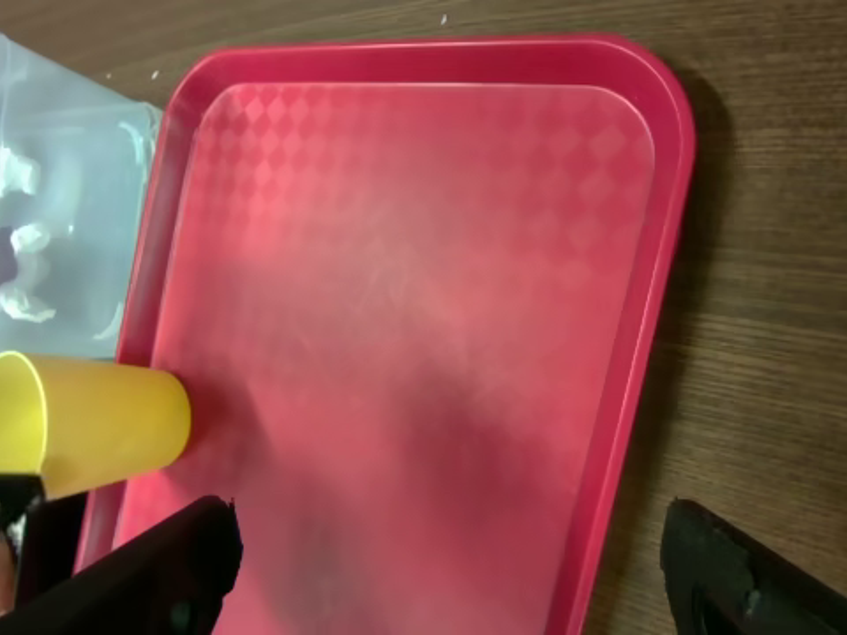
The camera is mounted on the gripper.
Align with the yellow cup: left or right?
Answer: left
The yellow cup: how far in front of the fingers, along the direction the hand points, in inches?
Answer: 5.7 inches
